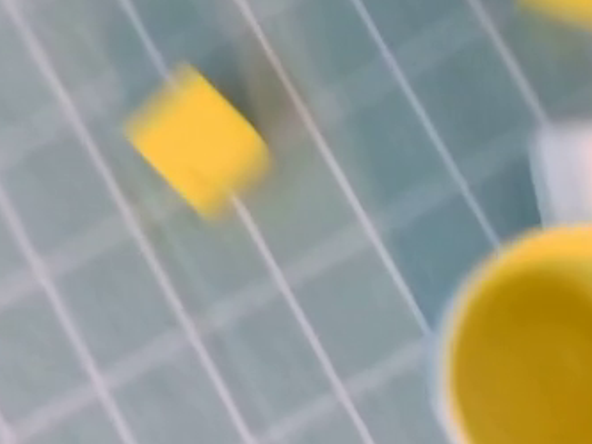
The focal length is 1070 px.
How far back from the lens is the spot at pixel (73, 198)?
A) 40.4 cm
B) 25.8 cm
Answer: A
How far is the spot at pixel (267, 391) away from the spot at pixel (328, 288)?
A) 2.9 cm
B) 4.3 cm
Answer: B
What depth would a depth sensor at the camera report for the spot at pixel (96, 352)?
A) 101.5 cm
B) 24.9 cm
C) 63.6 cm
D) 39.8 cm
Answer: D
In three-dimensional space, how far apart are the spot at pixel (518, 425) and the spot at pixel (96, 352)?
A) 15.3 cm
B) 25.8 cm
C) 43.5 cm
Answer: A
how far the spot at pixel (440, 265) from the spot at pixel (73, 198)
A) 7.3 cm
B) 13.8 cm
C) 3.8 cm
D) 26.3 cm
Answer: B
